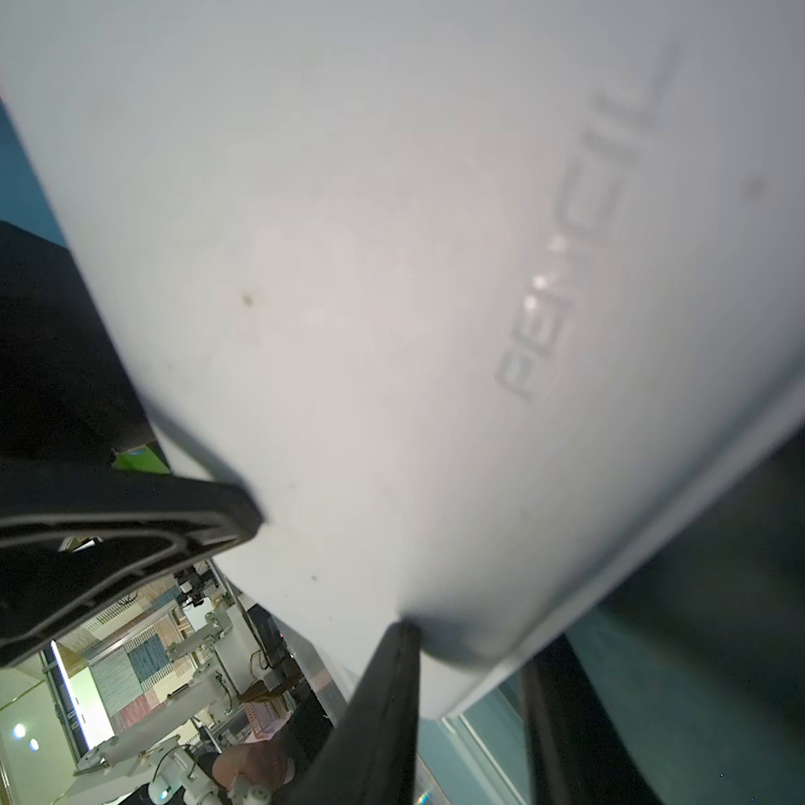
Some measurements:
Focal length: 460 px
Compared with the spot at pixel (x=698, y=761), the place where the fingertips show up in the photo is higher.
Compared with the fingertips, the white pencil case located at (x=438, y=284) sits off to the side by 0.2 centimetres to the left.
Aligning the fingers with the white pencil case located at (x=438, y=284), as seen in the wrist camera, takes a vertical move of 7.6 centimetres up.
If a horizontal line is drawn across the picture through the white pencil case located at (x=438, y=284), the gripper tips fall below it.
